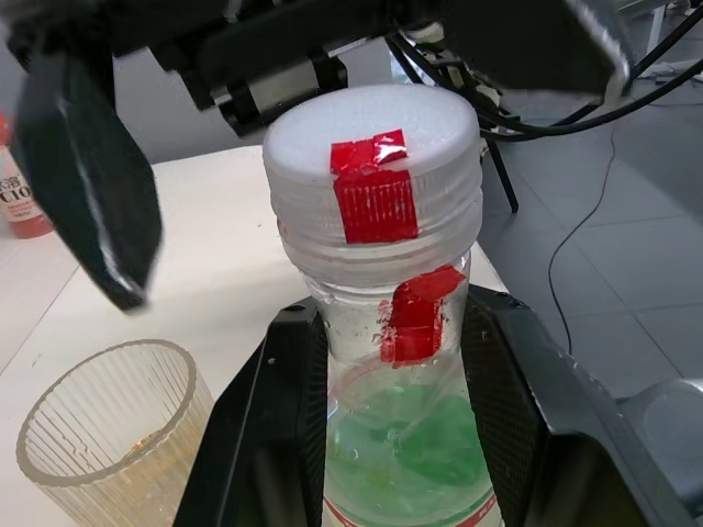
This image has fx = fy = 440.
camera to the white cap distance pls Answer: approx. 6.6 cm
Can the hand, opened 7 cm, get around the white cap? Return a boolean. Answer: true
